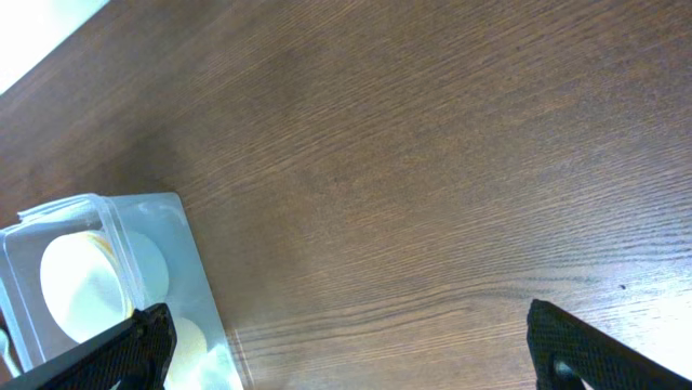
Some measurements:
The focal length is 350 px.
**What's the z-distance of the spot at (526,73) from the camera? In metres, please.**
0.260 metres

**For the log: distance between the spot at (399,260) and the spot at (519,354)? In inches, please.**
4.9 inches

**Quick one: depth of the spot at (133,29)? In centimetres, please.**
37.3 centimetres

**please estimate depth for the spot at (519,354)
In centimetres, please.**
29.1 centimetres

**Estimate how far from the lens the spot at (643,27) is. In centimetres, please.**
23.4 centimetres

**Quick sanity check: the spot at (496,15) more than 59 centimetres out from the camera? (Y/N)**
N

